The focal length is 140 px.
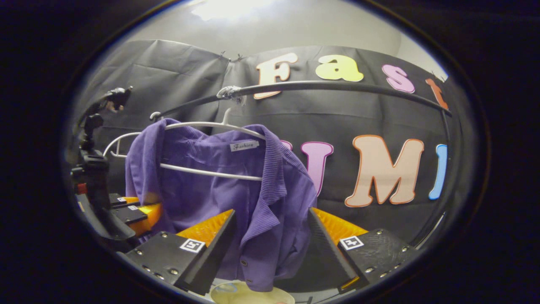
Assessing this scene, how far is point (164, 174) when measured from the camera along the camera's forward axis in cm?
19.2

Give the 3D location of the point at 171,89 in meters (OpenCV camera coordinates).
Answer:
(-0.545, -0.406, 0.495)

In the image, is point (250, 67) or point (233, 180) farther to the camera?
point (250, 67)

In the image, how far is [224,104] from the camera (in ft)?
2.348

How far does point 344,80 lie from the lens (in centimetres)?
47.4

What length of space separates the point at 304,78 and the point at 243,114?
40.4cm

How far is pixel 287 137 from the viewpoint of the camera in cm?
58.8

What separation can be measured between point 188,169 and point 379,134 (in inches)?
24.27

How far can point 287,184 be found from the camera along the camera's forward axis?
10.31 inches

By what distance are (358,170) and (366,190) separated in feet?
0.316

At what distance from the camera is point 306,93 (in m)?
0.555

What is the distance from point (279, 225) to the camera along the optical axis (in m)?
0.230

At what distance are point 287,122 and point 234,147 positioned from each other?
1.321 feet

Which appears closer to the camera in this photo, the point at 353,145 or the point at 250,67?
the point at 353,145

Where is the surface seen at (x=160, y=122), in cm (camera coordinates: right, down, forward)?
(-19.8, -6.7, 17.5)

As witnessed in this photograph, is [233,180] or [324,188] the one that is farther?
[324,188]

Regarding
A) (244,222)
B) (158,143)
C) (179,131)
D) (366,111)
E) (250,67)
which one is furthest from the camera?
(250,67)

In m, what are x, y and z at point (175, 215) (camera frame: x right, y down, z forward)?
(-0.198, 0.140, 0.200)

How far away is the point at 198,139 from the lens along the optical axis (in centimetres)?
24.4

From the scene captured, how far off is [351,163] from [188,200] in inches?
20.90

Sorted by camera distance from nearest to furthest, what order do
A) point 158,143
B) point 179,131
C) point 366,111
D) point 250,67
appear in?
point 158,143
point 179,131
point 366,111
point 250,67

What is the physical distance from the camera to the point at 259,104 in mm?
674

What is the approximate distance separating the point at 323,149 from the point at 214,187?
426 mm
